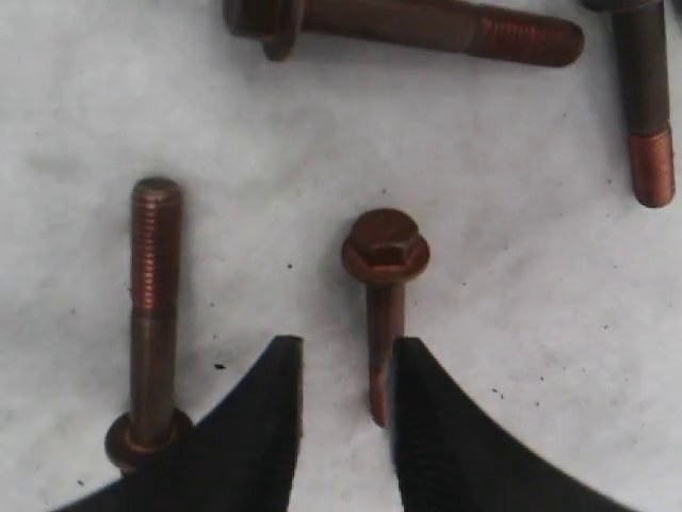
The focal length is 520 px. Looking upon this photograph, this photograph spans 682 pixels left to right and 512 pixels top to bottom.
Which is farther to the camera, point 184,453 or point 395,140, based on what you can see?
point 395,140

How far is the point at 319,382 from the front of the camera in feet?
0.492

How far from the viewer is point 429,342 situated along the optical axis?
0.508ft

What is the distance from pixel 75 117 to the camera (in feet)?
0.317

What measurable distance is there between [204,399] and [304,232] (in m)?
0.055

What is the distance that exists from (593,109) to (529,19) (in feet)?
0.118

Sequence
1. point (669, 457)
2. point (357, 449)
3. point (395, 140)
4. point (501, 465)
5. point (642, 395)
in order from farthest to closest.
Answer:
point (669, 457), point (642, 395), point (357, 449), point (395, 140), point (501, 465)

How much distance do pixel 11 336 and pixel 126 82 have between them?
0.204 ft

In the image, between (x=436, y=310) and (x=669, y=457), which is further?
(x=669, y=457)

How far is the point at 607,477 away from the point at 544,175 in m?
0.168

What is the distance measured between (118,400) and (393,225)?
8.2 cm

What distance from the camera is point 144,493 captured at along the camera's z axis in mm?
61

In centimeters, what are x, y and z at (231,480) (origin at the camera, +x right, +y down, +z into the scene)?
(-1.3, 3.0, 6.4)

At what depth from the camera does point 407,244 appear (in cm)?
11.5

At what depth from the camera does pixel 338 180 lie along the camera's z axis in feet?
0.389

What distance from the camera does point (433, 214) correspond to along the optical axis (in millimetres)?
131

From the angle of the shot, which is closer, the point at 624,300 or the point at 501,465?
the point at 501,465

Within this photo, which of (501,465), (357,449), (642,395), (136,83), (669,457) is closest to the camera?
(501,465)

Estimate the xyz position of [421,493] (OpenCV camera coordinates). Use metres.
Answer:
(0.013, 0.042, 0.087)

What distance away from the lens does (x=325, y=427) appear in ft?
0.527

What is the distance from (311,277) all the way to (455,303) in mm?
45

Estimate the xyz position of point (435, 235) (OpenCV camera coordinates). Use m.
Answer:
(0.024, 0.001, 0.135)

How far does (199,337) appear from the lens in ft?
0.425
